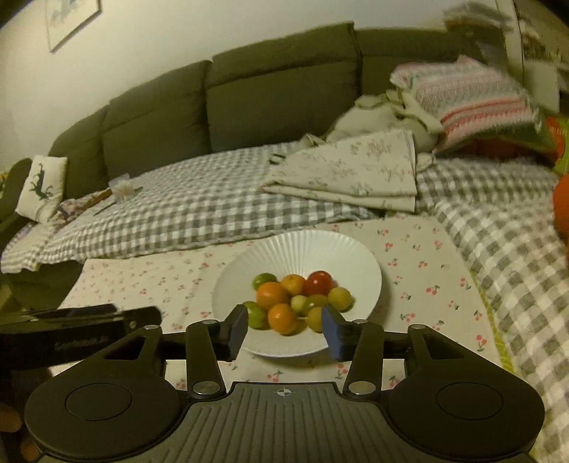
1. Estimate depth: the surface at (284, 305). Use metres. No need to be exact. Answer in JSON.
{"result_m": 0.29}
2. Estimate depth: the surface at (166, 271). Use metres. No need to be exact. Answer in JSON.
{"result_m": 0.46}
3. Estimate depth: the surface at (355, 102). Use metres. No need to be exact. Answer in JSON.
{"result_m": 0.72}
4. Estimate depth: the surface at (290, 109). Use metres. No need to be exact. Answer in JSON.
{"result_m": 0.82}
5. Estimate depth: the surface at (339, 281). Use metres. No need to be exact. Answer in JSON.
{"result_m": 0.34}
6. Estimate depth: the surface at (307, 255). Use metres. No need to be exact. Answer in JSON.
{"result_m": 0.38}
